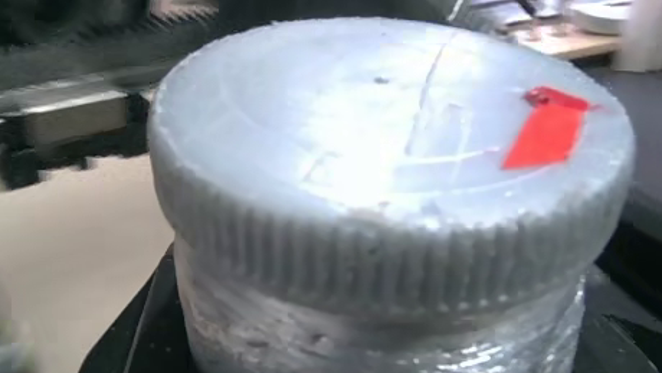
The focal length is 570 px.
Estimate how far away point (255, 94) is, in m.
0.06
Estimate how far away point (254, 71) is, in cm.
6.2
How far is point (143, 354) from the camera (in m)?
0.07
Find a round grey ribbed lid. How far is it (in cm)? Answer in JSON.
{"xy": [327, 153], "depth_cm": 5.3}
